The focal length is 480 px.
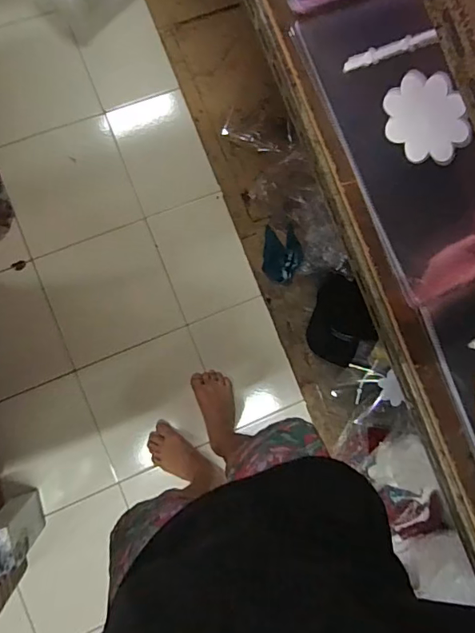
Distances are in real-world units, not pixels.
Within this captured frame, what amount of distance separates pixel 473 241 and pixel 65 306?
1.010 metres

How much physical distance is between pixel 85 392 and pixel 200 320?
34.1 centimetres

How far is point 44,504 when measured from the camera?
4.247ft

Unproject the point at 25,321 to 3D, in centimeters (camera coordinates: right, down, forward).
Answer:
(-54.0, 0.6, 125.8)

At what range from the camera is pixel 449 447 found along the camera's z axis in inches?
24.09

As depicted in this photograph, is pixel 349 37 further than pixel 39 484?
No

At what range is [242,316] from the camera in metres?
1.295

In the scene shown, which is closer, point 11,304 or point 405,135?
point 405,135

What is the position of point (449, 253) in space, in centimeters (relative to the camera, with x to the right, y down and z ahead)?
(28.2, -8.5, 61.9)

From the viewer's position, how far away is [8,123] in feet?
4.123

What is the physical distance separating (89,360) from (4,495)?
0.364m

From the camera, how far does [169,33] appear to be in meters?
1.215

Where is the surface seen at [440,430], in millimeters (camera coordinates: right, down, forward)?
(256, 141, 613)

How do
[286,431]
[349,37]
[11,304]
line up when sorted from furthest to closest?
[11,304] → [286,431] → [349,37]

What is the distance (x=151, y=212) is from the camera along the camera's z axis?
4.230 feet

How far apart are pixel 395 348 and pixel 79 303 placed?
2.978 ft

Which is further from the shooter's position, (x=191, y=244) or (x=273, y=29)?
(x=191, y=244)

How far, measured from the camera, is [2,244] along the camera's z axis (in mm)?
1213

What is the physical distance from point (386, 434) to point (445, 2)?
1114 mm

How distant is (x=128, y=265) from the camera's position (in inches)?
50.16

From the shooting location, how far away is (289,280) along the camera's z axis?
1.254 metres

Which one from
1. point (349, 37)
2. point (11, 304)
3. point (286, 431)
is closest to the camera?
point (349, 37)

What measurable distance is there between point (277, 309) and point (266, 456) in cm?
61.7
